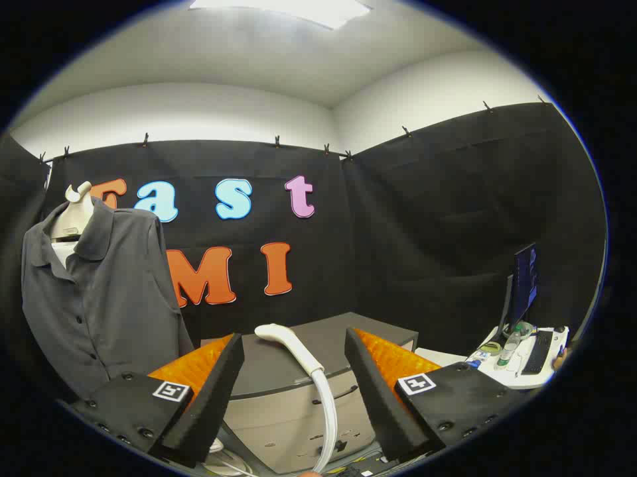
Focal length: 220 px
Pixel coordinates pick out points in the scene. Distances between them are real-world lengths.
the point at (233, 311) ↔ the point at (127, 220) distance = 87 cm
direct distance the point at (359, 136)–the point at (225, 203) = 129 cm
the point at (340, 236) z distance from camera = 157 cm
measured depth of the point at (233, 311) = 103 cm
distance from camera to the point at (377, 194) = 145 cm
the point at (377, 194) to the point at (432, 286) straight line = 78 cm
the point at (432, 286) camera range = 112 cm
